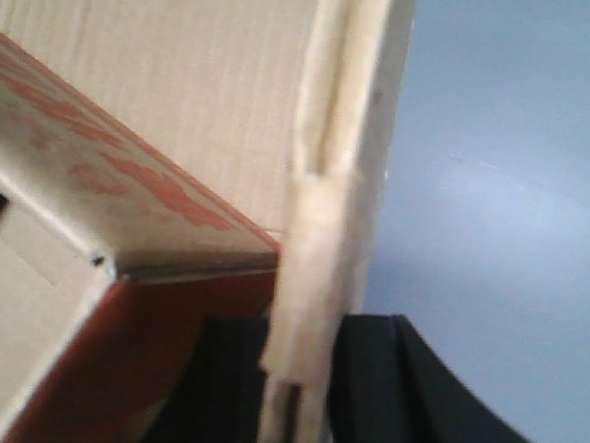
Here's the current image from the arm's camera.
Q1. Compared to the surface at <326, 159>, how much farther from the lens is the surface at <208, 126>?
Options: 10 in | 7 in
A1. 7 in

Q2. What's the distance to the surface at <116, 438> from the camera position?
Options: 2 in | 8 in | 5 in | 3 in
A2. 8 in

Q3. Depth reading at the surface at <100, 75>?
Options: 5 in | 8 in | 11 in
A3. 11 in

